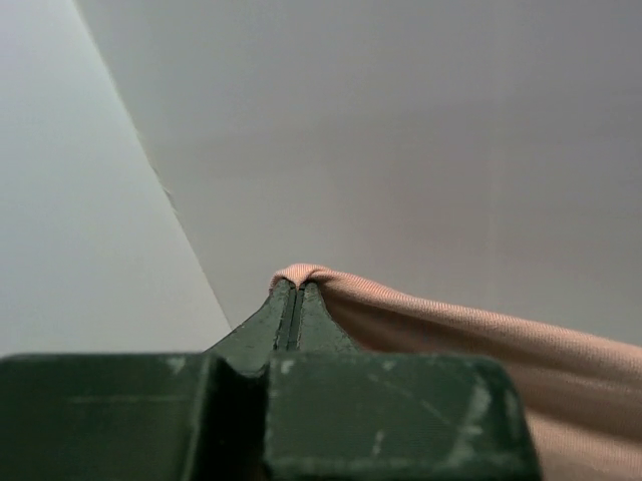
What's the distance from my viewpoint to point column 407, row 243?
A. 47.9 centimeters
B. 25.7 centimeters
A
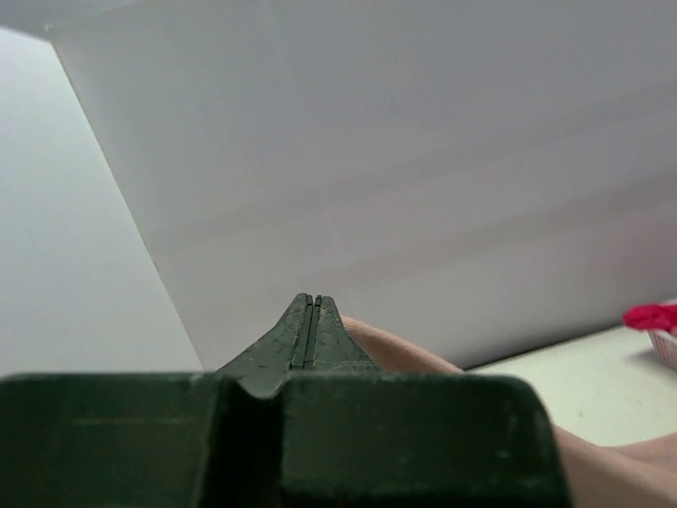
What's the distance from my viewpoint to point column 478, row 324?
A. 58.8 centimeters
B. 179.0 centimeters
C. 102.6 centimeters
C
